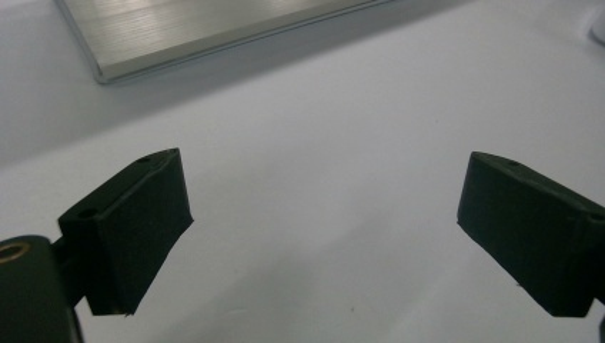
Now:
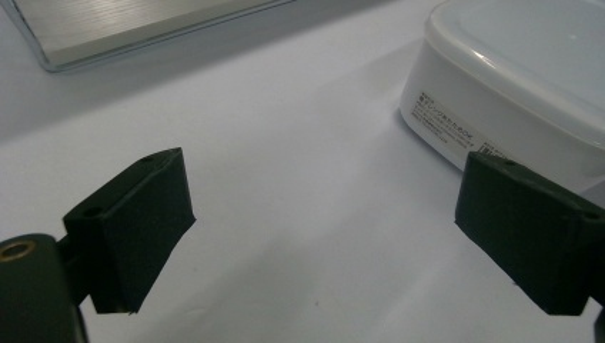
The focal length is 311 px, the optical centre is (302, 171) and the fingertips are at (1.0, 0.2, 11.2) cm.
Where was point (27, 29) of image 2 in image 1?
[86, 45]
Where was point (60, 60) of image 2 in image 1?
[112, 74]
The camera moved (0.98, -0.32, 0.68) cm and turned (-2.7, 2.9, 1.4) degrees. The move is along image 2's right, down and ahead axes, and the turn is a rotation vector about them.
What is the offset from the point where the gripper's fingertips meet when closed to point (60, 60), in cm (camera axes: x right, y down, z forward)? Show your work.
Match in image 1: (112, 74)
Lens distortion: small
Without the rotation = (112, 74) rotated by (2.7, -2.9, -1.4) degrees = (84, 59)
Disparity in x = 84 - 60 = 24 px
Pixels from centre = 84 - 302 = -218 px
Depth = (focal length × move right - pixels from centre × move ahead) / disparity = (311 × 0.98 - (-218) × 0.68) / 24 = (304.78 - (-148.24)) / 24 = 453.02 / 24 = 18.9 cm
Right of the camera ≈ -14.9 cm
Down from the camera ≈ -6.8 cm
Offset = (right, down, depth) - fingertips = (-14.9, -6.8, 18.9) - (1.0, 0.2, 11.2) = (-15.9, -7.0, 7.7) cm
Would the fingertips close on that exact spot? no
